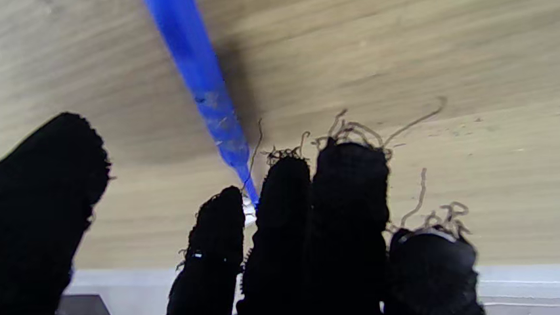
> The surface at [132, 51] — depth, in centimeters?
About 12 cm.
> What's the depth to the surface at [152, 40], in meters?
Roughly 0.12 m.
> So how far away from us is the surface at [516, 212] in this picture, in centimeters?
I'd estimate 25 cm.
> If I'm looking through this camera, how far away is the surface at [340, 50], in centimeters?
The camera is 12 cm from the surface at [340, 50].
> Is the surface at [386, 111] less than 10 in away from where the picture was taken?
Yes.
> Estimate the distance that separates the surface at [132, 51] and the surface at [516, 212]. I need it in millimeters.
Approximately 256 mm.
